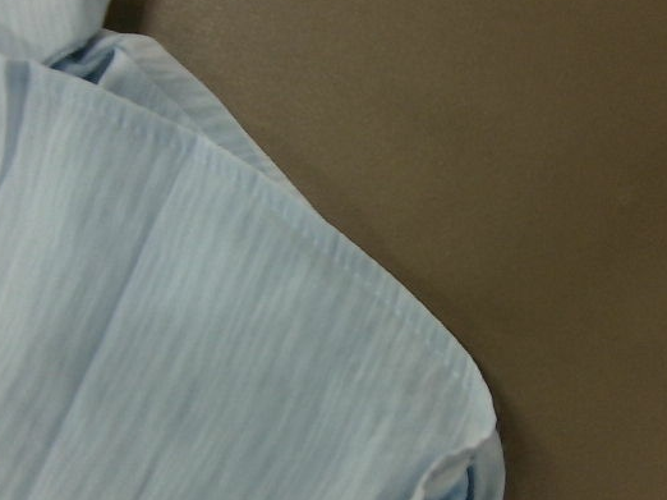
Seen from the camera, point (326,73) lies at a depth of 17.6 cm.
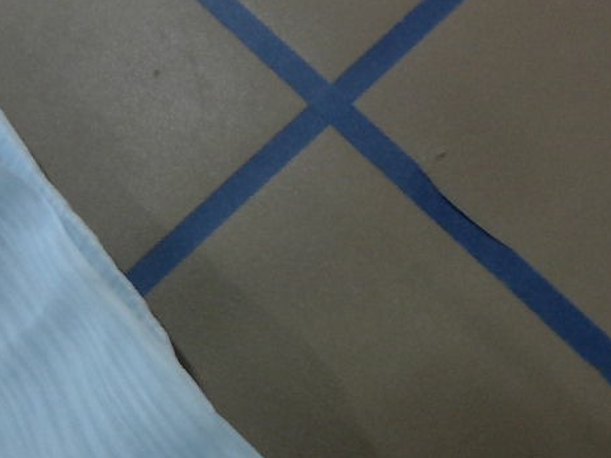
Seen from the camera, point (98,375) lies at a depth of 17.5 cm.
